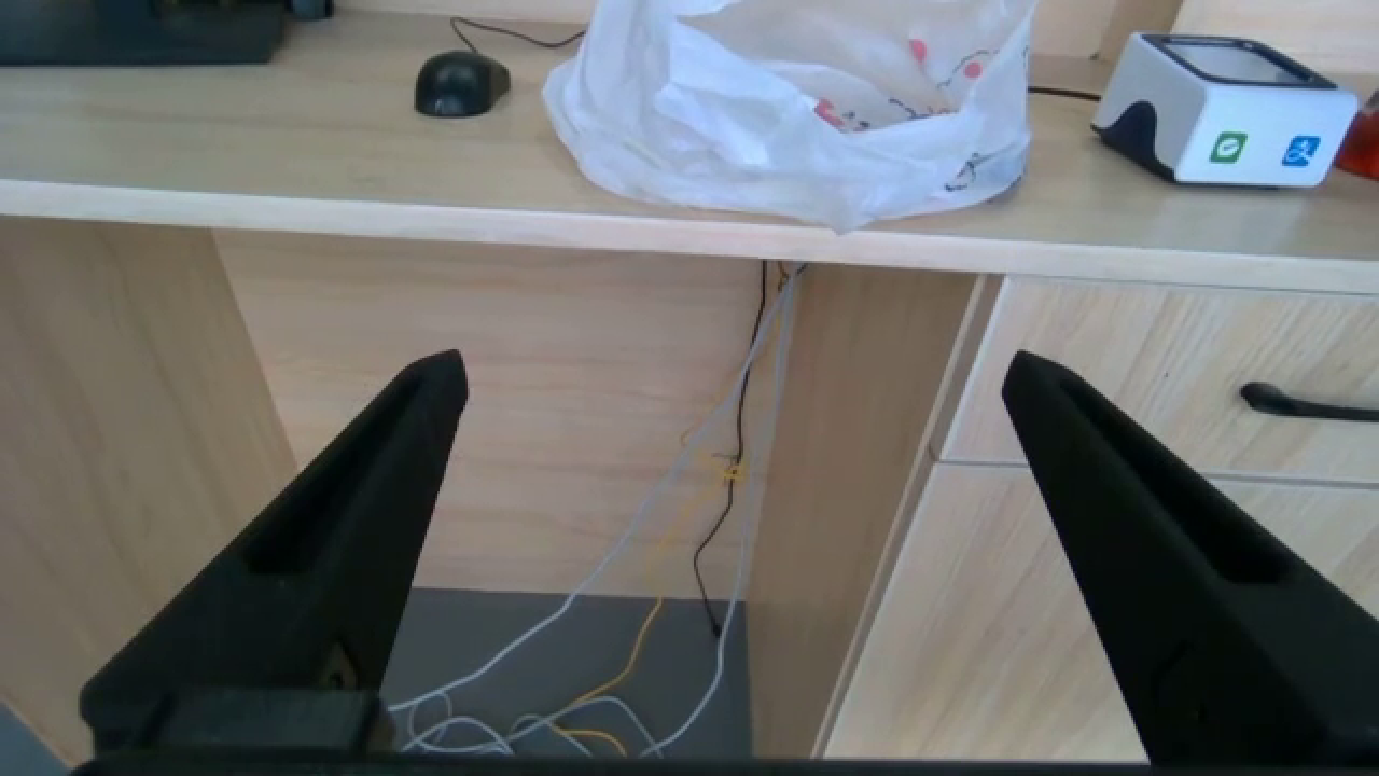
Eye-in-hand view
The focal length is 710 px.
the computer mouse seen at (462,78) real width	66 millimeters.
